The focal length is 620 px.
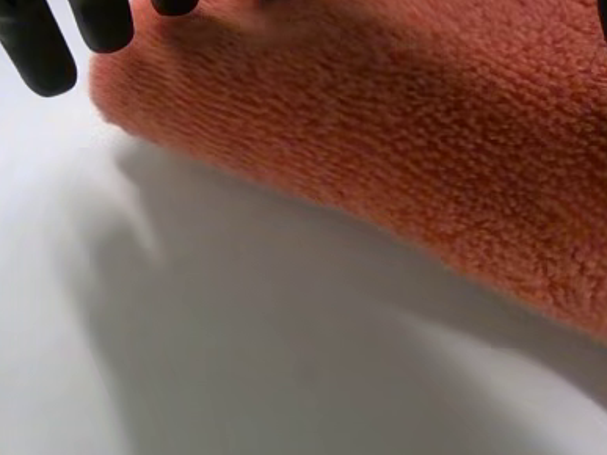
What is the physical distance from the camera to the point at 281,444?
0.675 feet

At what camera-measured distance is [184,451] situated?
0.686ft

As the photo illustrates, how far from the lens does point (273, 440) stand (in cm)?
20.7

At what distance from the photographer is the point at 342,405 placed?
21.1cm

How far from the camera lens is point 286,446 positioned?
205mm

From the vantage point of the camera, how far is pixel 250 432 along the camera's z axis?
210 mm

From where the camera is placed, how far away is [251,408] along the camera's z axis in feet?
0.709

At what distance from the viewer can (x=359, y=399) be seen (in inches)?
8.34

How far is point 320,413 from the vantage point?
0.692 ft
